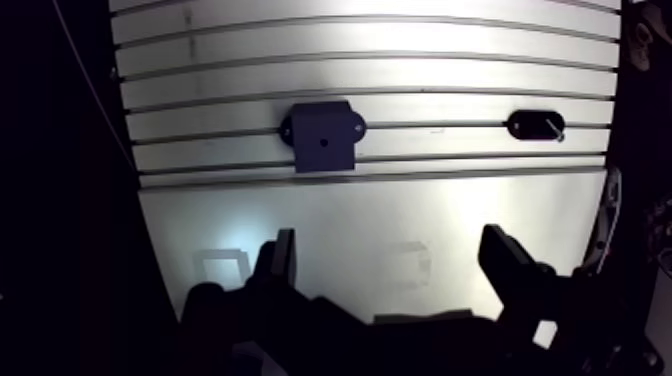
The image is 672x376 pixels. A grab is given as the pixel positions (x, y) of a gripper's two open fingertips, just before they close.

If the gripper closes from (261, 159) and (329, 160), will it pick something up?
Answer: No

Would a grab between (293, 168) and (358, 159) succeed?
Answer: Yes

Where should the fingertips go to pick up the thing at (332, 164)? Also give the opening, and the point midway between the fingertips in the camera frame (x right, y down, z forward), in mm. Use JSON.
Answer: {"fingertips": [[287, 137], [357, 133]], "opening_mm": 90, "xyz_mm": [2, -73, 492]}

